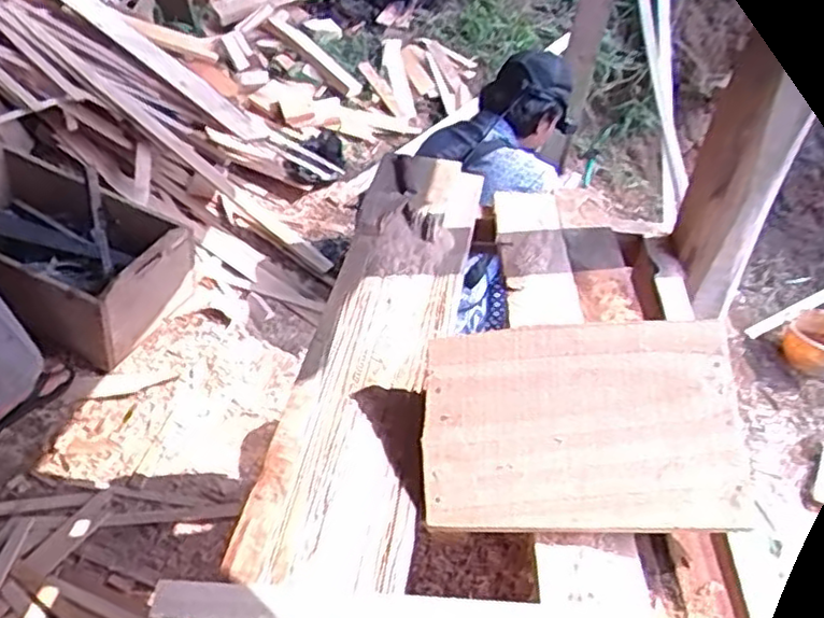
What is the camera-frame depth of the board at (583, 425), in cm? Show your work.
Edge pixels: (420, 439), (745, 437)
True size across the view ≈ 30.3 cm
Size in the image = √((745 − 420)² + (439 − 437)²) = 325 px
Focal length ≈ 740 px
Depth = focal length × true size / size in the image = 740 × 30.3 / 325 = 69.0 cm
